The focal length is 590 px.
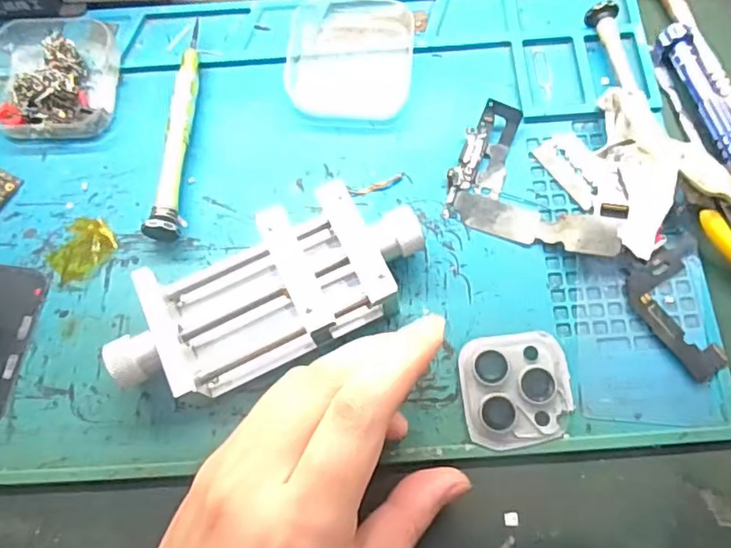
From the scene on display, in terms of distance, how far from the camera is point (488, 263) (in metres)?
0.270

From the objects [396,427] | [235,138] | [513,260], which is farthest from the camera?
[235,138]

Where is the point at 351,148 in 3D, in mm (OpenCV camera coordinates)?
(-7, -64, 297)

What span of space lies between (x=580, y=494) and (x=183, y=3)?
1.080 ft

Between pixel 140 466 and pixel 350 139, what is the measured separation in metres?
0.179

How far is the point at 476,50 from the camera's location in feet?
1.009

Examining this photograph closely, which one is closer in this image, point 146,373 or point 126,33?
point 146,373

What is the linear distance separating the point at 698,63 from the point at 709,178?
0.078 m

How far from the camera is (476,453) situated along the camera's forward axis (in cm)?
24.0

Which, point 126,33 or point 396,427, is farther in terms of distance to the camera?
point 126,33

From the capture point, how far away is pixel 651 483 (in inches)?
9.14

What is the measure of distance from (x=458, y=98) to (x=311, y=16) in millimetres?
94

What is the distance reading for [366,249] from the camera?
244 millimetres

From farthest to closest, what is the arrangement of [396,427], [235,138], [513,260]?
1. [235,138]
2. [513,260]
3. [396,427]

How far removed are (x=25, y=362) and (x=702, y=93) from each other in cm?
34.5

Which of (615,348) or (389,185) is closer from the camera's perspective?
(615,348)

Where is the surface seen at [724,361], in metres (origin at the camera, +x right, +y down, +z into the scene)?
(0.154, 0.038, 0.244)

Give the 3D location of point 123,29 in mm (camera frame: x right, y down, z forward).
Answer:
(-130, -132, 321)

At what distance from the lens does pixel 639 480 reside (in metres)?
0.233

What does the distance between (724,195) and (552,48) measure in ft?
0.382

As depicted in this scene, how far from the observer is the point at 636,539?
0.227 metres

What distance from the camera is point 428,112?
29.7 centimetres

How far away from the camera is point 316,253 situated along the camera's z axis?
250mm
